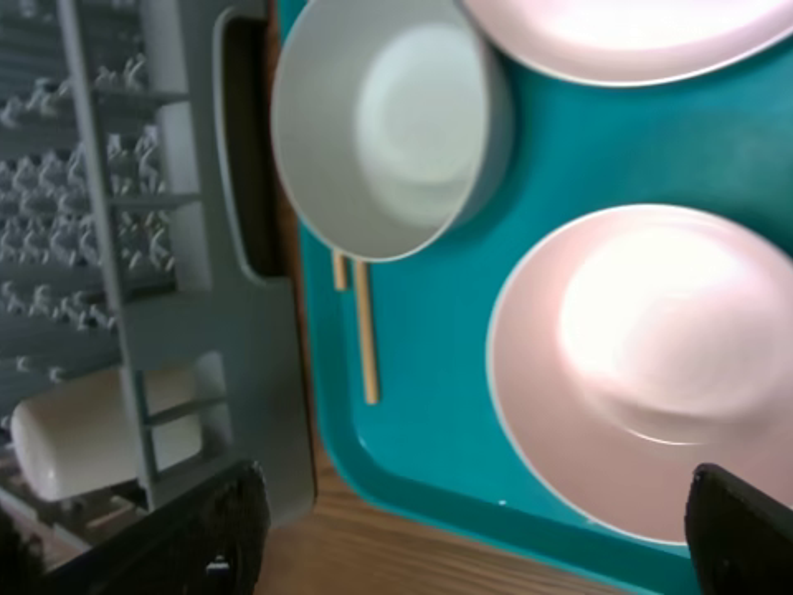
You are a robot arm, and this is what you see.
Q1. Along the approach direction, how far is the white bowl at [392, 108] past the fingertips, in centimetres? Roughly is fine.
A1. ~21 centimetres

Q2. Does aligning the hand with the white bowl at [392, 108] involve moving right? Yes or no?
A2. no

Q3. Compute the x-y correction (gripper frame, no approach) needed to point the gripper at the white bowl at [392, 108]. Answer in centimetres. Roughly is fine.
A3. 4 centimetres left; 4 centimetres up

